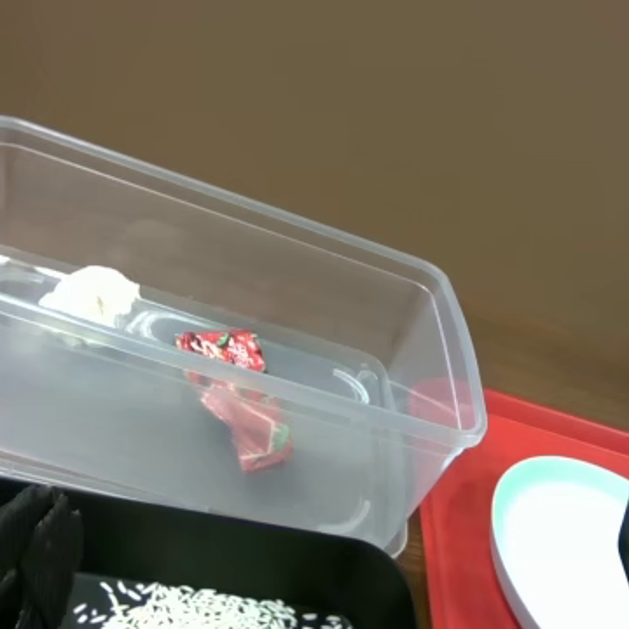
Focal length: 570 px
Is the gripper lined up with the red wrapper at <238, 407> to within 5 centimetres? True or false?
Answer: False.
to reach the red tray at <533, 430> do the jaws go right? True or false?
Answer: True.
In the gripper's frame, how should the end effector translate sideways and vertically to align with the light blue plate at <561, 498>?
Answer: It's 14.3 centimetres right and 20.7 centimetres down in the gripper's frame.
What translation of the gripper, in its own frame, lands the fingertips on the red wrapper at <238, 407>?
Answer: In the end effector's own frame, reaching the red wrapper at <238, 407> takes a move of 4.7 centimetres left, 6.8 centimetres down and 12.7 centimetres forward.
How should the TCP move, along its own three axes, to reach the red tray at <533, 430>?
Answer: The hand-frame displacement from the fingertips to the red tray at <533, 430> is 14.7 centimetres right, 21.0 centimetres down and 29.7 centimetres forward.
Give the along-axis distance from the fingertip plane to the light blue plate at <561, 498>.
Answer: About 21.8 centimetres.
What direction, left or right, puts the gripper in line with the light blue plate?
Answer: Pretty sure it's right.
